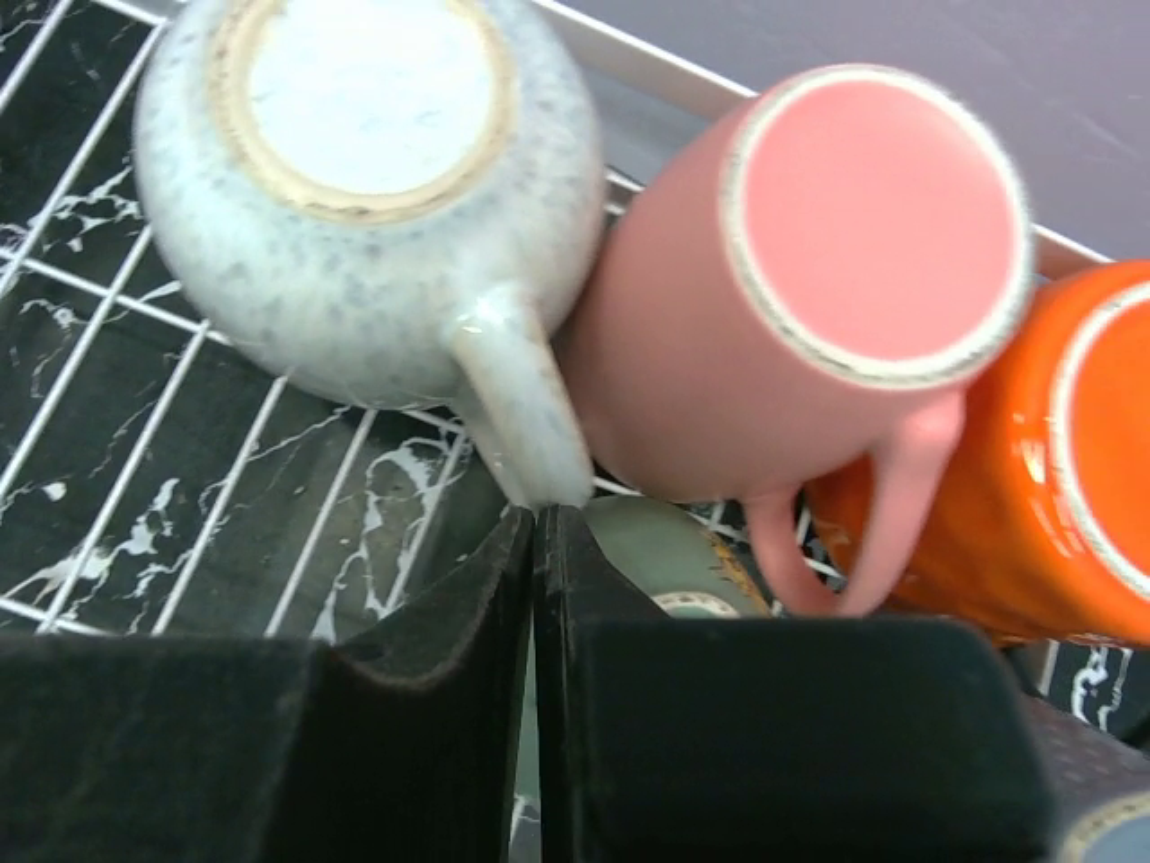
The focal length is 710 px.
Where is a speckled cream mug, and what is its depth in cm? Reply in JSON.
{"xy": [369, 175], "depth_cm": 11.8}
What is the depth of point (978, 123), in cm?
12.2
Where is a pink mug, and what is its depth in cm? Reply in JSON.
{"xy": [793, 310], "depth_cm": 11.1}
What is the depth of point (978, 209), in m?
0.117
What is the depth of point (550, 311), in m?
0.142
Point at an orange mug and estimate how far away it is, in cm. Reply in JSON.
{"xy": [1032, 549], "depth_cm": 13.8}
